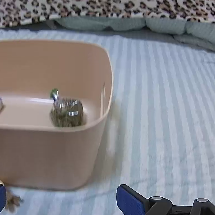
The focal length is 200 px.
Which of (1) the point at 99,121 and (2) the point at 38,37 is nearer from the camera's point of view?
(1) the point at 99,121

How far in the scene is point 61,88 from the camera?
347 millimetres

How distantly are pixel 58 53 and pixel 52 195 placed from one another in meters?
0.214

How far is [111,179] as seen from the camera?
24.7 cm

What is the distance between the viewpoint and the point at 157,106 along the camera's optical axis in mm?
375

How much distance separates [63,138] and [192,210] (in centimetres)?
11.3

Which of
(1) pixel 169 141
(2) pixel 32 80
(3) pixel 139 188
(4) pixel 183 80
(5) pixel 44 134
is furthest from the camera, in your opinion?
(4) pixel 183 80

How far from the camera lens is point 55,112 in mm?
315

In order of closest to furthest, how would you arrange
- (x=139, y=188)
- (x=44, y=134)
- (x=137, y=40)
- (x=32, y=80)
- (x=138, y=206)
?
(x=138, y=206), (x=44, y=134), (x=139, y=188), (x=32, y=80), (x=137, y=40)

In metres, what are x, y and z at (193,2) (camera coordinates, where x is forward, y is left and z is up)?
(0.545, -0.277, 0.326)

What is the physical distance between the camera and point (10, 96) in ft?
1.158

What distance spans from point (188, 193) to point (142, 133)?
0.116 metres

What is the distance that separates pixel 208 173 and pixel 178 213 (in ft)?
0.720

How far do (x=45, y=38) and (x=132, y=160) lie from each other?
46.2 centimetres

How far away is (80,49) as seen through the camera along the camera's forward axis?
1.026 feet

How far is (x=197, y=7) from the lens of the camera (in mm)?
548

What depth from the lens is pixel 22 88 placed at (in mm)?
348

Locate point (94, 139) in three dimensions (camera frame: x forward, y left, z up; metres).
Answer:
(0.182, 0.012, -0.028)

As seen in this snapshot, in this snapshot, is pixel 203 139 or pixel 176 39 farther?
pixel 176 39

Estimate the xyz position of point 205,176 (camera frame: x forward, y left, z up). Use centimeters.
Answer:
(26.2, -14.5, -9.1)

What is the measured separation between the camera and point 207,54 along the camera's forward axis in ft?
2.017

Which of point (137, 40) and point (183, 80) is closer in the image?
point (183, 80)

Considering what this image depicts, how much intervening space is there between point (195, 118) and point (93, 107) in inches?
7.39
